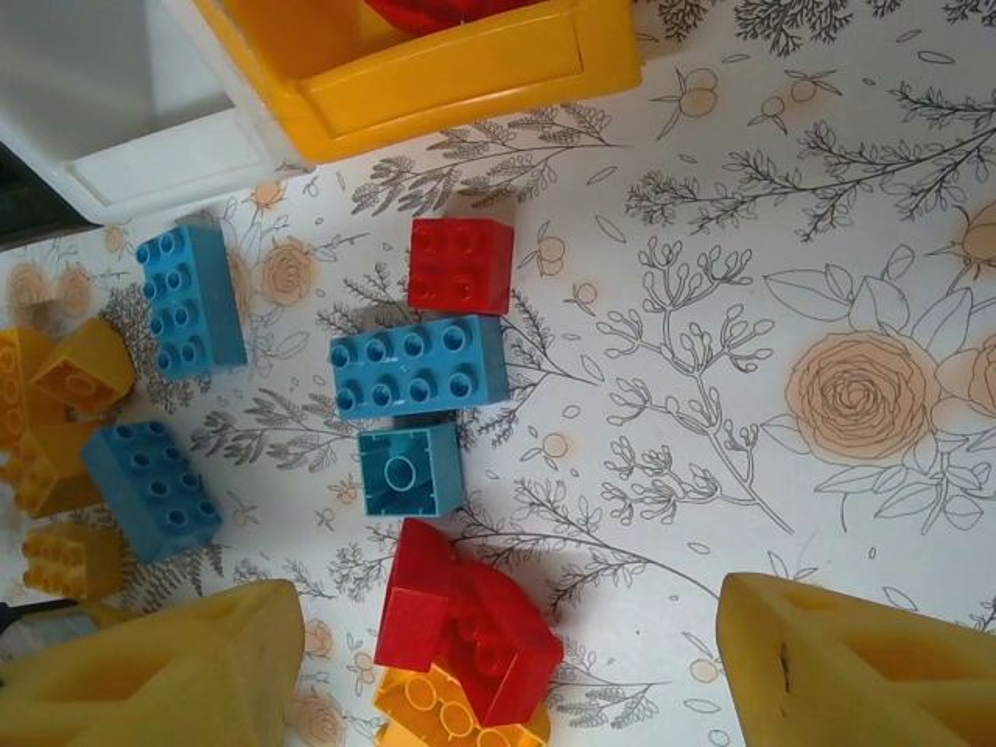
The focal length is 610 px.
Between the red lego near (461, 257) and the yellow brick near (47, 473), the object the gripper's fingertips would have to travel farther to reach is the yellow brick.
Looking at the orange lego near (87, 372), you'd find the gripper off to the right in this shot.
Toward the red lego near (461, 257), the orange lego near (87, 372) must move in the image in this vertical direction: up.
